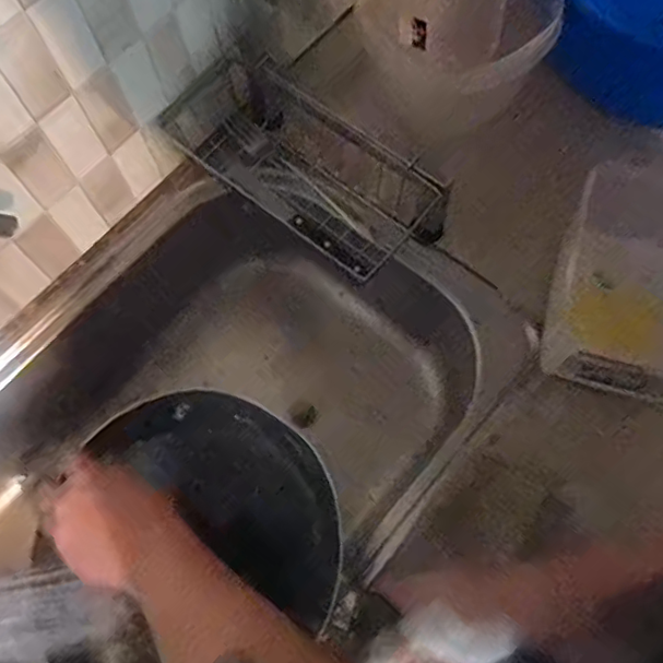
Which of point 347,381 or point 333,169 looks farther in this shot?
point 347,381

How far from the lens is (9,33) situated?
0.417 metres

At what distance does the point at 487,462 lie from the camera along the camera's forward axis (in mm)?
501

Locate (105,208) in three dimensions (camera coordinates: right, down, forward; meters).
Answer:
(-0.216, -0.118, 0.589)

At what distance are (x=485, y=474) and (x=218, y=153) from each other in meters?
0.398

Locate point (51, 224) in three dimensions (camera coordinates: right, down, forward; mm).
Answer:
(-246, -94, 543)

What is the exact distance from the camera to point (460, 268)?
58.2cm

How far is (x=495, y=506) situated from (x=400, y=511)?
7.6 cm

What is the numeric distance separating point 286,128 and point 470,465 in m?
0.365

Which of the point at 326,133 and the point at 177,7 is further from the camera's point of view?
the point at 326,133

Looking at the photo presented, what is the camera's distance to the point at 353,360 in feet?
2.366

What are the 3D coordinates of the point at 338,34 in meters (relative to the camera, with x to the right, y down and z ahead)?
(0.006, -0.272, 0.569)

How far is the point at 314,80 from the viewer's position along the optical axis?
0.596 metres

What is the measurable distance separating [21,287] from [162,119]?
7.98 inches

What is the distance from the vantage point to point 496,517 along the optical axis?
486 mm

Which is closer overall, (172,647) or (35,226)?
(172,647)

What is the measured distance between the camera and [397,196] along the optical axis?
58.4 cm

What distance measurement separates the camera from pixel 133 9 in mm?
486

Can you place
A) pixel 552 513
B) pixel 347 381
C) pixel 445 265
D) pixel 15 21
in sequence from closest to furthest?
1. pixel 15 21
2. pixel 552 513
3. pixel 445 265
4. pixel 347 381

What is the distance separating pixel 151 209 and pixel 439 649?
0.473m

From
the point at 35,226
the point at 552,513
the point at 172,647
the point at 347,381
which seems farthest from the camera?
the point at 347,381

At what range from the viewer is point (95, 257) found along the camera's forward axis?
619 mm

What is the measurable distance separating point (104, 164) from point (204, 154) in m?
0.107
